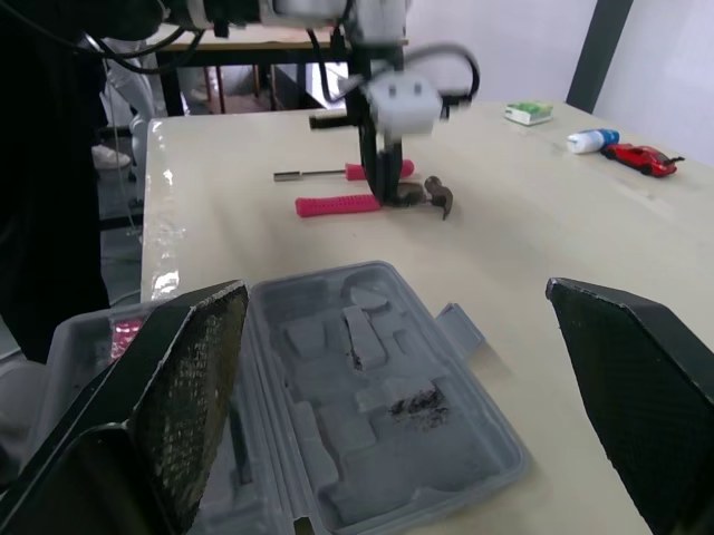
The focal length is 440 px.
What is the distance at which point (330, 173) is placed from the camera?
54.5 cm

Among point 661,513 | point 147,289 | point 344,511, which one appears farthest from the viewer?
point 147,289

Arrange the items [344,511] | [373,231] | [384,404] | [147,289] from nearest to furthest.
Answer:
[344,511] → [384,404] → [147,289] → [373,231]

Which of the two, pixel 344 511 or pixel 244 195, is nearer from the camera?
pixel 344 511

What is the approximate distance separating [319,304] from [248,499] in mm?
153

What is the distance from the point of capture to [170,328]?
68mm

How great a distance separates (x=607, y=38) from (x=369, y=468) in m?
0.947

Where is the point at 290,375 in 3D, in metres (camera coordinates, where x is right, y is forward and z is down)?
(-0.042, 0.282, 0.069)

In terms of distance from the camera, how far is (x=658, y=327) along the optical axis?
0.069 meters

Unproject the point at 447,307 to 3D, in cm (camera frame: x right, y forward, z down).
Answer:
(6.7, 31.9, 2.8)

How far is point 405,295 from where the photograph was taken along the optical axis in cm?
34.3

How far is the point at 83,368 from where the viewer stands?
0.284 metres

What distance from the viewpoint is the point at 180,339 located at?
66 millimetres

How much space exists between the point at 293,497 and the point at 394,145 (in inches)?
11.50

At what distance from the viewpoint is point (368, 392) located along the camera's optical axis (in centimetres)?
27.4

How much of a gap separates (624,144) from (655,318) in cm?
69.5

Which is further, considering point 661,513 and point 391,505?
point 391,505

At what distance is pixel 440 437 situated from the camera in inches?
9.95

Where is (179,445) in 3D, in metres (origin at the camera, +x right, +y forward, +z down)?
(-0.026, 0.065, 0.026)

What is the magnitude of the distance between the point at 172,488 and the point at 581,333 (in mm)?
79

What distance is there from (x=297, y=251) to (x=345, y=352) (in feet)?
0.463

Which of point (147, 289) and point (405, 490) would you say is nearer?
point (405, 490)

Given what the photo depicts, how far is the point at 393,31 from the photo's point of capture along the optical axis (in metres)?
0.324
